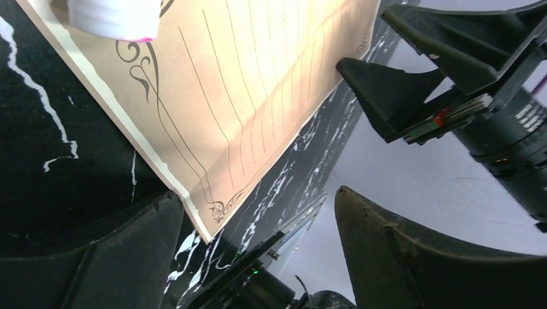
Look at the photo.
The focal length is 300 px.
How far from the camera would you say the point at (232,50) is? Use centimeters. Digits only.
13.0
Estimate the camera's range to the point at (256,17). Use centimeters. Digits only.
13.3
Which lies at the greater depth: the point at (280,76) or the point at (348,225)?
point at (280,76)
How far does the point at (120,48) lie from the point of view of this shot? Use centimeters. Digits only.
8.6
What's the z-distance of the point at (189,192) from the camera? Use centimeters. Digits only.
15.4
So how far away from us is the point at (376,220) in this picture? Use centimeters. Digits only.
10.0
